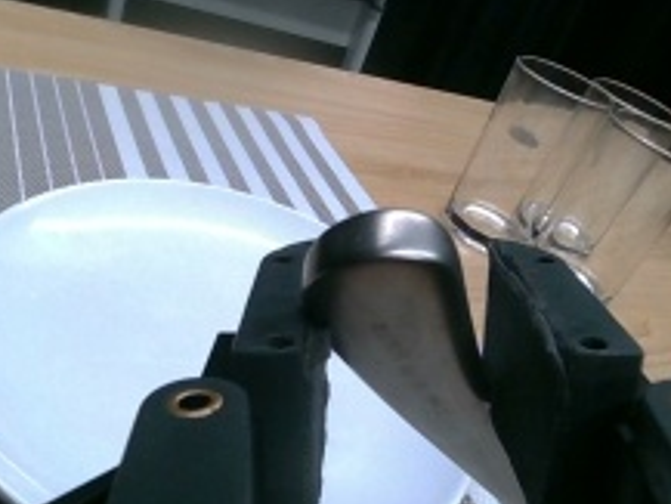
- If I'm looking through this camera, how far away is the shiny steel knife located at (x=403, y=332)? Tell me briefly.
- Depth: 0.092 m.
- Estimate the distance between the camera and point (x=360, y=449). Tell me briefly.
- 0.246 m or so.
- between point (x=350, y=1) and point (x=363, y=409) which is further from camera
Tell me briefly.
- Point (x=350, y=1), by depth.
- What is the depth value of point (x=44, y=17)? Tell me briefly.
- Around 0.467 m.
- What's the length of the vector from the shiny steel knife located at (x=403, y=332) to point (x=137, y=316)? Tell me briefly.
- They're about 0.189 m apart.
- Is point (x=539, y=452) out past 0.13 m from the camera? Reply YES or NO.
- NO.
- Which is farther away in this picture, point (x=632, y=208) or point (x=137, y=316)? Tell me briefly.
- Point (x=632, y=208) is deeper.
